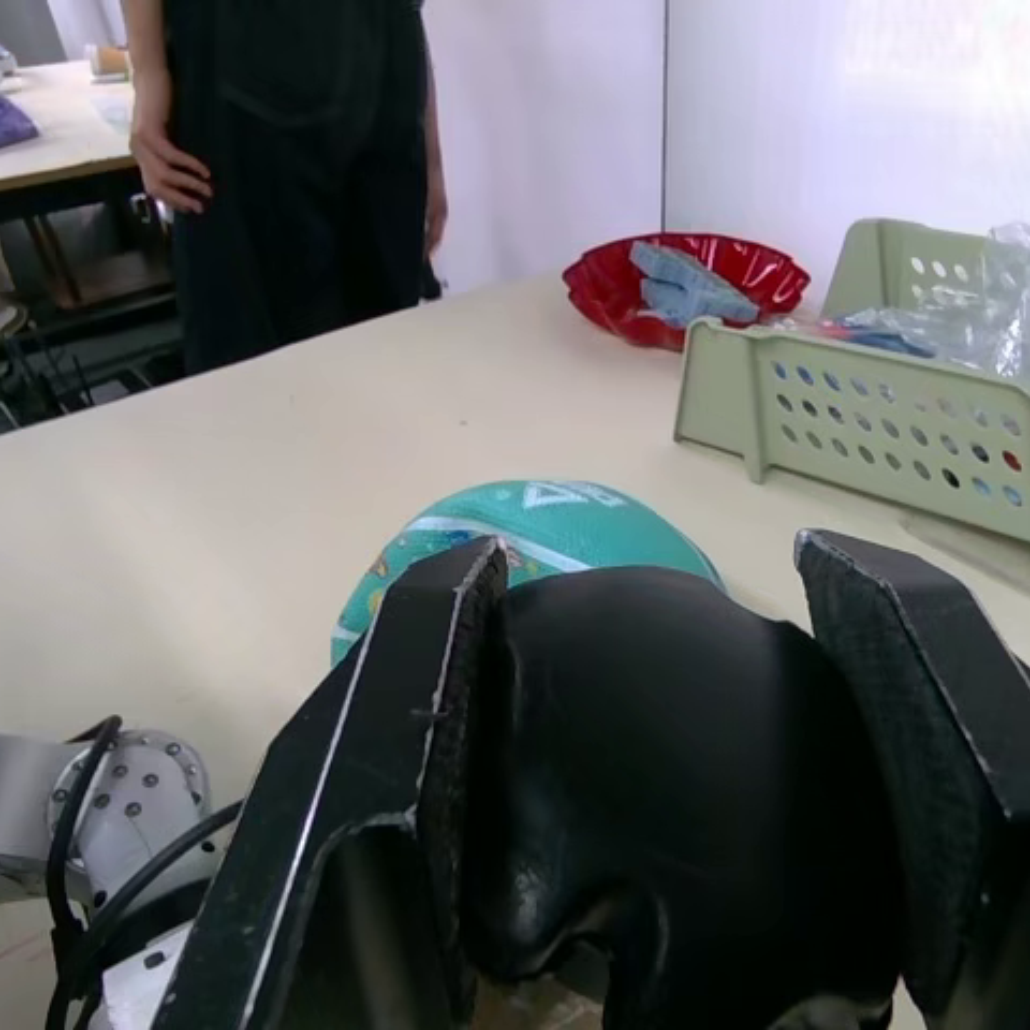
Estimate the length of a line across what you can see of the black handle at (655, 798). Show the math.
Real span: about 3.5 cm
Edges: (473, 798), (885, 798)
Apparent span = 885 - 473 = 412 px
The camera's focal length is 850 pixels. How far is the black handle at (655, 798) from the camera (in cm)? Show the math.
Depth = focal length * real span / apparent span = 850 * 3.5 / 412 = 7.2 cm
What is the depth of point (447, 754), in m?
0.064
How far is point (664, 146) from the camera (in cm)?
106.5
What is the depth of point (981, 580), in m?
0.504
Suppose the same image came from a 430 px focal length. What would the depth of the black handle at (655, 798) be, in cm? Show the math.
Depth = focal length * real span / apparent span = 430 * 3.5 / 412 = 3.7 cm
